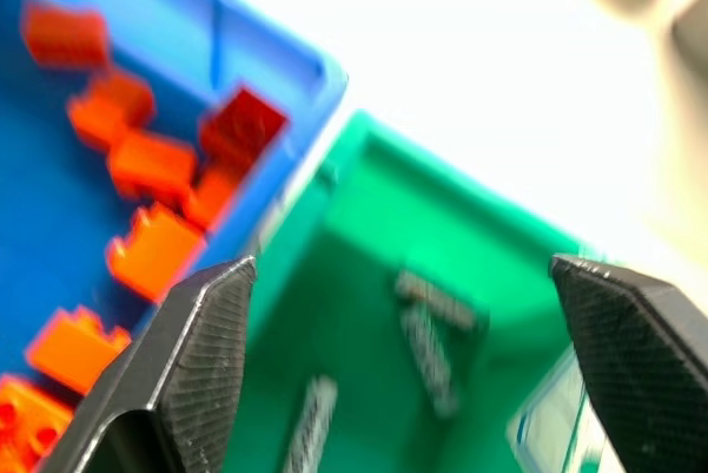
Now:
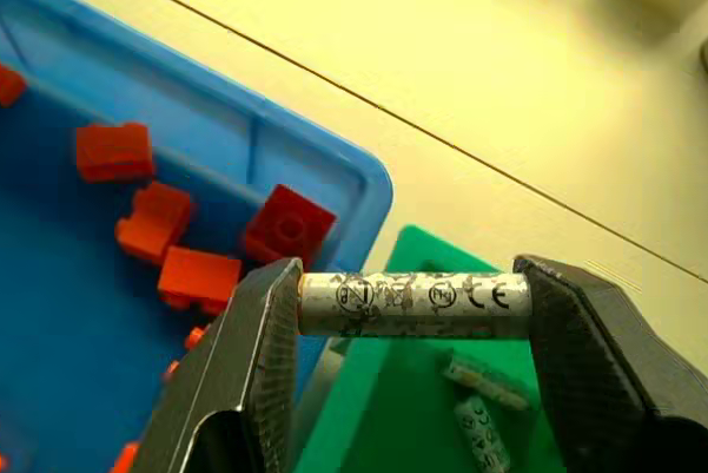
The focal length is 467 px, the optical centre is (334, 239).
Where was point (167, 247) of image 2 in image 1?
[123, 134]
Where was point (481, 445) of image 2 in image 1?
[423, 356]
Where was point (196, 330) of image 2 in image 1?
[143, 216]
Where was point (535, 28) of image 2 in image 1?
out of view
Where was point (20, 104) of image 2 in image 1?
out of view
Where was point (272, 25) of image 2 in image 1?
out of view
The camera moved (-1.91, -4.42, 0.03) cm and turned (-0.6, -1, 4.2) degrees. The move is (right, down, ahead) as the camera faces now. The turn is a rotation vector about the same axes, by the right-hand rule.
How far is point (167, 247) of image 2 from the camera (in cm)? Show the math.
Same point in image 1: (123, 134)
Lens distortion: small
Corrected for the turn = (123, 134) rotated by (0.6, 1, -4.2) degrees = (125, 145)
Parallax in y = 145 − 247 = -102 px
Pixels from centre = 145 − 239 = -94 px
Depth = (focal length × move down − pixels from centre × move ahead) / parallax = (467 × (-4.42) − (-94) × 0.03) / (-102) = (-2064.14 − (-2.82)) / (-102) = -2061.32 / (-102) = 20.2 cm
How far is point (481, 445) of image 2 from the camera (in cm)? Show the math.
Same point in image 1: (423, 356)
Lens distortion: small
Corrected for the turn = (423, 356) rotated by (0.6, 1, -4.2) degrees = (439, 344)
Parallax in y = 344 − 445 = -101 px
Pixels from centre = 344 − 239 = 105 px
Depth = (focal length × move down − pixels from centre × move ahead) / parallax = (467 × (-4.42) − 105 × 0.03) / (-101) = (-2064.14 − 3.15) / (-101) = -2067.29 / (-101) = 20.5 cm
